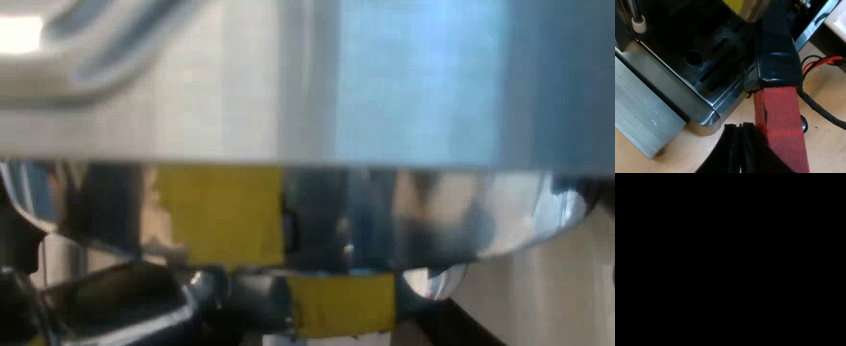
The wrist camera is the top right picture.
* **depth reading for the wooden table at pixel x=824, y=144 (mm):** 330
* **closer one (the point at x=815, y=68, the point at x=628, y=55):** point at x=628, y=55
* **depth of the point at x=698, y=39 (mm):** 261
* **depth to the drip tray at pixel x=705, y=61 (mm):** 255
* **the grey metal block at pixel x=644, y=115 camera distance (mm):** 227
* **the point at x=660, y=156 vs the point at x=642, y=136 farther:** point at x=660, y=156
